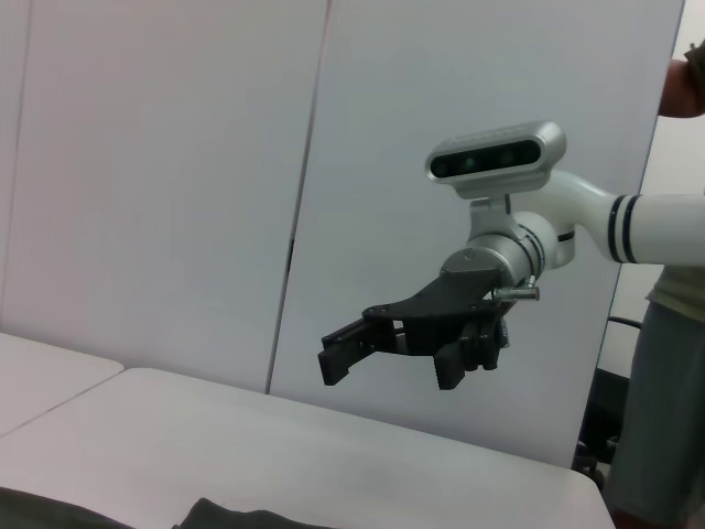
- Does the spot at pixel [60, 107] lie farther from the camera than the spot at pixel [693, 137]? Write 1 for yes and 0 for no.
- 0
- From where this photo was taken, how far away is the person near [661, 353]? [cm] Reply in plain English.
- Maybe 93.3 centimeters.
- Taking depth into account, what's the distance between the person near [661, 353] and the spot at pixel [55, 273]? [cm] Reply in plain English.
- That's roughly 82.3 centimeters.
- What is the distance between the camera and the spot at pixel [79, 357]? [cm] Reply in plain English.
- Close to 87.1 centimeters.
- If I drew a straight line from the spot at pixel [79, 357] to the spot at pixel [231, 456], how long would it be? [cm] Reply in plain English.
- Approximately 31.4 centimeters.
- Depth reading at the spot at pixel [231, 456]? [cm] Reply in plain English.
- Approximately 66.9 centimeters.
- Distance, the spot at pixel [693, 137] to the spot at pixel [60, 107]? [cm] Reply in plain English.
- Estimated: 162.4 centimeters.
